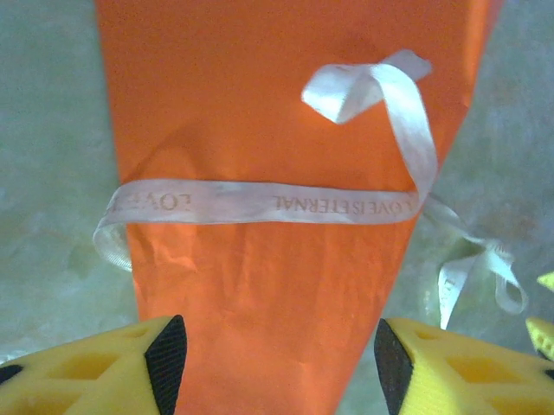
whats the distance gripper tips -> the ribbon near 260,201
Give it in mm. about 131 mm
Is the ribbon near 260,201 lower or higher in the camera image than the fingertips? higher
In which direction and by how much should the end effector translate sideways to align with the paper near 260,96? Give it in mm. left 15 mm
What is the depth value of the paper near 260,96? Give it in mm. about 221 mm
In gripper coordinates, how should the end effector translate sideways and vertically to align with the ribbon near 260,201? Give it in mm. left 15 mm, down 32 mm
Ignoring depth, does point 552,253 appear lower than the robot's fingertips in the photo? no
